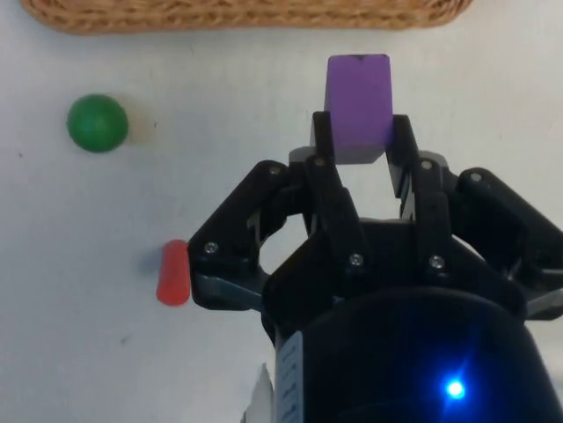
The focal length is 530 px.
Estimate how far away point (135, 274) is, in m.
0.525
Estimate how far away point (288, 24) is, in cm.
34.9
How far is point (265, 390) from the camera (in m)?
0.633
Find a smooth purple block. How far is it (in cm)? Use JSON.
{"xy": [358, 100], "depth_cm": 20.9}
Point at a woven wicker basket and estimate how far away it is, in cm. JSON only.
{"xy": [76, 17], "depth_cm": 33.3}
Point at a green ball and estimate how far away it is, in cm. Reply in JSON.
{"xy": [97, 119], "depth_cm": 39.7}
